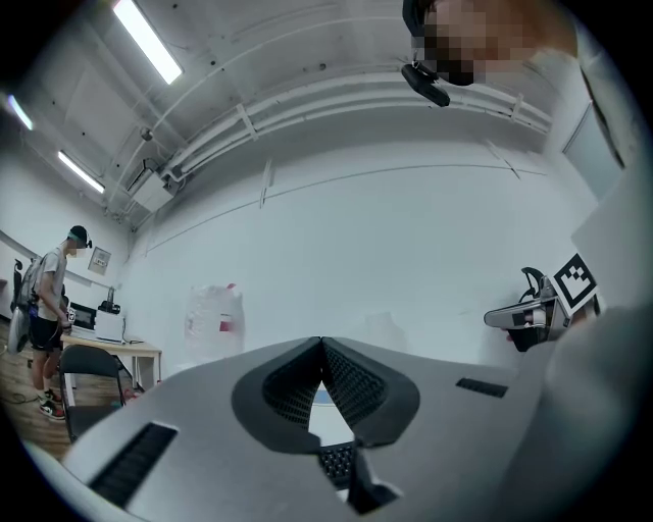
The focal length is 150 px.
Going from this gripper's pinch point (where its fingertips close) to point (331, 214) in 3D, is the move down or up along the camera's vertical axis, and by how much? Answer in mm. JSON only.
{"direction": "up", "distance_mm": 376}

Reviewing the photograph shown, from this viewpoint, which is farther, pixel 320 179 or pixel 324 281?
pixel 320 179

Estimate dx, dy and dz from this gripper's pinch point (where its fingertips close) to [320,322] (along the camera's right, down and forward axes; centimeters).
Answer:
(-3.6, 27.8, 67.8)

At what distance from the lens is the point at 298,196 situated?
119.6 centimetres

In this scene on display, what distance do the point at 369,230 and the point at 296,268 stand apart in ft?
1.687

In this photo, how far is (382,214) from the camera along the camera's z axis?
953 millimetres

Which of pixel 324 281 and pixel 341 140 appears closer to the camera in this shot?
pixel 324 281

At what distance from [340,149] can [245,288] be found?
61.49 inches

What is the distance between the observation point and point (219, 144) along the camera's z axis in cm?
120.7

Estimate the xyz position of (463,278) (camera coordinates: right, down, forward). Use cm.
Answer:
(76.3, 10.0, 68.5)

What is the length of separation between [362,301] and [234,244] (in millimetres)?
1092

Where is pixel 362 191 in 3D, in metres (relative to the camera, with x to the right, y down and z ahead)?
(0.270, -0.516, 1.065)

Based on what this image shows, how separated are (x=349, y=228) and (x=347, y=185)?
41.7cm

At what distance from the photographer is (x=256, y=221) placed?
120.0 cm

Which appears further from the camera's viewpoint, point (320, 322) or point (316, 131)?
point (316, 131)

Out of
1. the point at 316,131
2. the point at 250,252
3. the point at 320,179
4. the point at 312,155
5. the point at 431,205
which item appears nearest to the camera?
the point at 431,205

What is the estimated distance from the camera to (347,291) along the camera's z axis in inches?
32.31

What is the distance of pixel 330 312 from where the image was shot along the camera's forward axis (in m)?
0.798

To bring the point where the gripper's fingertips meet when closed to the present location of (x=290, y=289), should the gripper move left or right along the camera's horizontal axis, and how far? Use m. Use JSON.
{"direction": "left", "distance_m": 0.223}

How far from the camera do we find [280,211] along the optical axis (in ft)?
3.862

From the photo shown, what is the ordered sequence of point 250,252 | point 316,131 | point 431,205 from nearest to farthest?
point 431,205 < point 250,252 < point 316,131

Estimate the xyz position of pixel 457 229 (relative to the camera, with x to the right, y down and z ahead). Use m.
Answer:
(0.832, -0.197, 0.793)

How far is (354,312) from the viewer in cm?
76.8

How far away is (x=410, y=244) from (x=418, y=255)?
0.269 ft

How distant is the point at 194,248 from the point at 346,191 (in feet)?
5.244

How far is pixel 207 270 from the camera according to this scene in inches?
45.06

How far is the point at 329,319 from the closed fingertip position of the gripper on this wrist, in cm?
72.2
